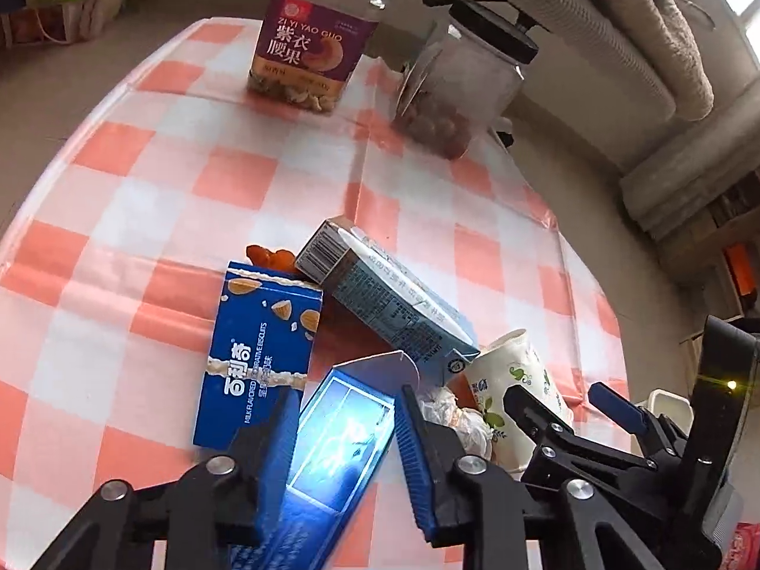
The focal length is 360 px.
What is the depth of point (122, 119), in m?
0.246
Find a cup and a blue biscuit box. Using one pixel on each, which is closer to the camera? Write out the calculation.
Cup: at (509, 360), depth ≈ 21.4 cm
Blue biscuit box: at (267, 315), depth ≈ 19.2 cm
Depths: 19.2 < 21.4
Closer to the camera: blue biscuit box
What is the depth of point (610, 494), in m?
0.107
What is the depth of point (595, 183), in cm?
117.3
